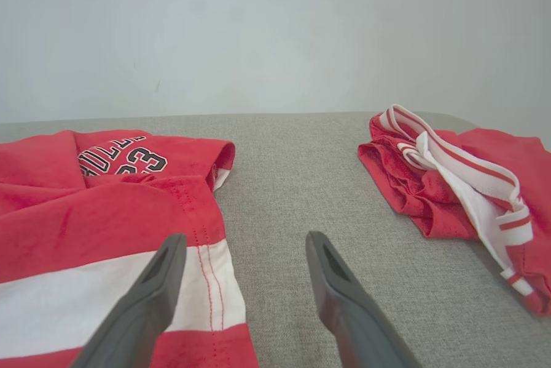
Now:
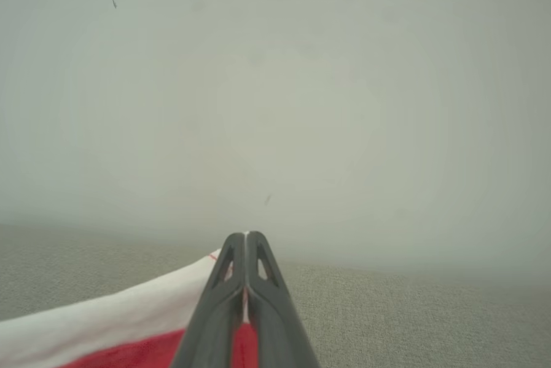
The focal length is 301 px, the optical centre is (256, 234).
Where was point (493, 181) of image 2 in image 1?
[307, 56]
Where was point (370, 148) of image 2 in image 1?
[219, 35]
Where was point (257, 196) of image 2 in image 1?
[140, 86]
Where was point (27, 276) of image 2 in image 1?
out of view
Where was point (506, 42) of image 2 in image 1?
out of view
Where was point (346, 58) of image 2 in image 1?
out of view
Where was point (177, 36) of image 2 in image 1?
out of view
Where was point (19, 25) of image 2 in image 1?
out of view
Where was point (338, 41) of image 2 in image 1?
out of view
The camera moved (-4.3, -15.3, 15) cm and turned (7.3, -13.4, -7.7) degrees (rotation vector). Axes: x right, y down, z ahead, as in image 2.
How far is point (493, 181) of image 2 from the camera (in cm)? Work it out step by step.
In image 1: (307, 56)
Lens distortion: too large to triangulate
Depth ~ 35.5 cm
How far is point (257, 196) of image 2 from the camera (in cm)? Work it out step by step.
In image 1: (140, 86)
Lens distortion: small
With the camera's turn undone = (140, 86) rotated by (-7.3, 13.4, 7.7) degrees = (235, 129)
Shift in y = 129 - 196 = -67 px
Pixels from centre = 129 - 234 = -105 px
Depth = (focal length * move down - pixels from centre * move ahead) / shift = (301 * (-15.3) - (-105) * 15) / (-67) = (-4605.3 - (-1575)) / (-67) = -3030.3 / (-67) = 45.2 cm
